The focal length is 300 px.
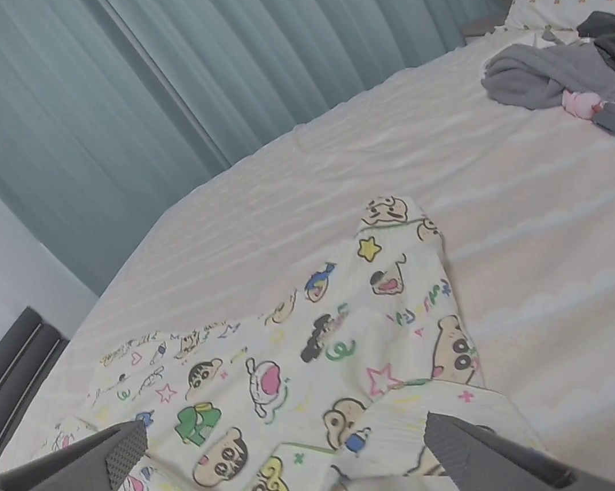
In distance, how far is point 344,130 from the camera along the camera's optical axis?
2.429 feet

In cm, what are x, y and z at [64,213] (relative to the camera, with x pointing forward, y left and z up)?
(163.8, 164.4, 26.1)

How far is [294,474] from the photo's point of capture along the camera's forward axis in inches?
5.90

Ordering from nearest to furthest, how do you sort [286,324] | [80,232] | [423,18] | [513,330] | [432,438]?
[432,438], [513,330], [286,324], [423,18], [80,232]

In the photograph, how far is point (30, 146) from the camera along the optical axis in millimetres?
1353

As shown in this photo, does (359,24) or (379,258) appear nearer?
(379,258)

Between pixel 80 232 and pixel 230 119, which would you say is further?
pixel 80 232

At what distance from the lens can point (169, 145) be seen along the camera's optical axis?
1426 millimetres

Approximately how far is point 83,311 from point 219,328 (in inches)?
92.30

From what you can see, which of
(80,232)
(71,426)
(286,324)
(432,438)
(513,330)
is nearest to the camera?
(432,438)

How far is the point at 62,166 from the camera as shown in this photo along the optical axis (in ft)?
4.78

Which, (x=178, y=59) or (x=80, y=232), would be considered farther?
(x=80, y=232)

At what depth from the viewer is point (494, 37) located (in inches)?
31.41

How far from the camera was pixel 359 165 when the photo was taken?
50.6 cm

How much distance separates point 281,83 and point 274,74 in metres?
0.05

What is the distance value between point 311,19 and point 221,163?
31.52 inches

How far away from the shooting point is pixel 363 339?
7.38 inches

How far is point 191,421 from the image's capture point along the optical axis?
233 millimetres

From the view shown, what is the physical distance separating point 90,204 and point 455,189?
2.04 meters

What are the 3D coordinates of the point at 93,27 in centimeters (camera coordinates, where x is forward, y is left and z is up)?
(105.6, 100.5, 110.9)

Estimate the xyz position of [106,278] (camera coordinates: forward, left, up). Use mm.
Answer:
(1990, 1561, -236)

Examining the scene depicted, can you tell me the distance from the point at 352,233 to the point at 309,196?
0.18m

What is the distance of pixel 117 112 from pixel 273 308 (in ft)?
5.22
